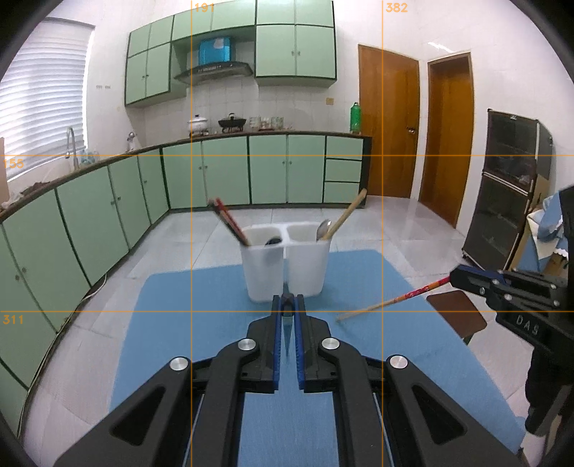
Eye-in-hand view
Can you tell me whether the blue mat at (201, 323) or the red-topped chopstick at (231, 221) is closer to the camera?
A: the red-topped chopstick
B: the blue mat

A

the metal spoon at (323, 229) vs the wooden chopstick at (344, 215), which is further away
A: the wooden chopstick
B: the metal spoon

B

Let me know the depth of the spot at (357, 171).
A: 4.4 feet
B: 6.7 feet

B

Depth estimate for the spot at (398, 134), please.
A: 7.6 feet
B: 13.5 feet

A

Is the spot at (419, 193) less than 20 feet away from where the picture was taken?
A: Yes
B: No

A

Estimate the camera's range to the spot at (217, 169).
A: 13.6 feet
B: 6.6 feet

B

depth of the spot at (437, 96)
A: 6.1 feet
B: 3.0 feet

A

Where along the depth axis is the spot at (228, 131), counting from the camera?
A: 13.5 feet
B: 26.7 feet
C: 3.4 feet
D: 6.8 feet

D

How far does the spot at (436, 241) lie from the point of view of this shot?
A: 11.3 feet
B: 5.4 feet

B

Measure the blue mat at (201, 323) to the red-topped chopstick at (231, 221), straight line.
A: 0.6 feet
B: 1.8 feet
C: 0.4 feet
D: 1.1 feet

A

